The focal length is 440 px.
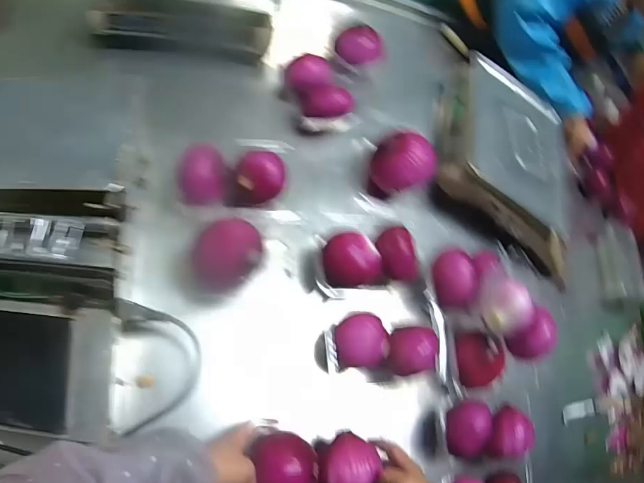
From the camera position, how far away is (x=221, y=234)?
1.693ft

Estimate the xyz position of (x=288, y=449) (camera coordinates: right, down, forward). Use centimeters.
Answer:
(-2.9, 23.2, 44.9)

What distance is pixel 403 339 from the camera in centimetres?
56.7

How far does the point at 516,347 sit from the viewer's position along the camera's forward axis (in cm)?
59.0

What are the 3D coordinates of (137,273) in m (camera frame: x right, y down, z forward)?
(-0.246, 0.042, 0.544)

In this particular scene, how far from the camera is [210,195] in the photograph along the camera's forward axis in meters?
0.57

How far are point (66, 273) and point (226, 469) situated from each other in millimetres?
260

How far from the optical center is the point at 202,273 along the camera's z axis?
20.48 inches

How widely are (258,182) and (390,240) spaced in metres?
0.21

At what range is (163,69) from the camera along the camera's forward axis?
0.69m

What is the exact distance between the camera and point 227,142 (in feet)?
2.50

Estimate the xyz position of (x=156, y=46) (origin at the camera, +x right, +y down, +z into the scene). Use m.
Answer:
(-0.267, -0.350, 0.667)

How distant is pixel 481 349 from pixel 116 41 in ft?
2.54

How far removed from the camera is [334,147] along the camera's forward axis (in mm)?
715

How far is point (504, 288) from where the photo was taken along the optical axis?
0.58m
